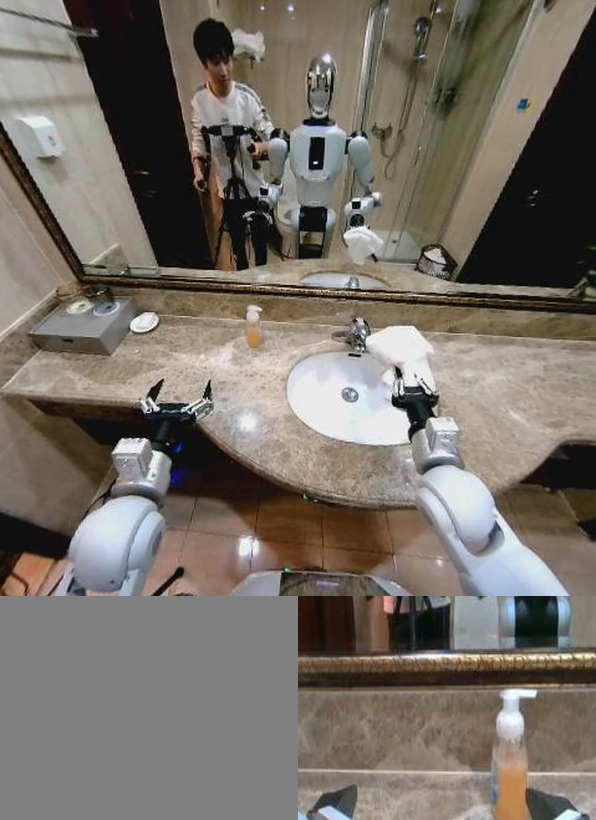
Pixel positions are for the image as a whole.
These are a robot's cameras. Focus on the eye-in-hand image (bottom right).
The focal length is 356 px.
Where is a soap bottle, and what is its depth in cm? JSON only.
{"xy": [509, 777], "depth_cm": 51.8}
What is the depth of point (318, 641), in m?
1.758
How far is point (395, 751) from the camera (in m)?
0.661
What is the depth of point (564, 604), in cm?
126.8
